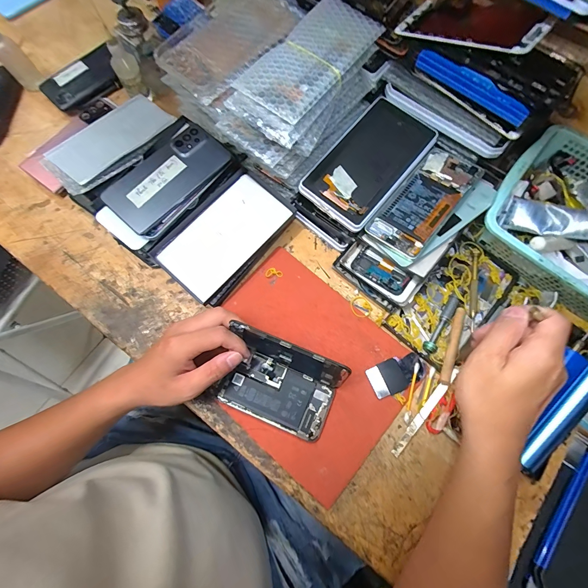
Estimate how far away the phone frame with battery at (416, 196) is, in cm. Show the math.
Edge pixels: (465, 158), (389, 248)
Actual size parallel to the image plane ≈ 14.7 cm
Size in the image = √((465 − 389)² + (248 − 158)²) = 118 px
Focal length ≈ 310 px
Depth = focal length × actual size / size in the image = 310 × 14.7 / 118 = 38.6 cm
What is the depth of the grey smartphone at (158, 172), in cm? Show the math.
Edge pixels: (119, 217), (213, 137)
Actual size parallel to the image plane ≈ 15.8 cm
Size in the image = √((213 − 119)² + (217 − 137)²) = 123 px
Depth = focal length × actual size / size in the image = 310 × 15.8 / 123 = 39.8 cm
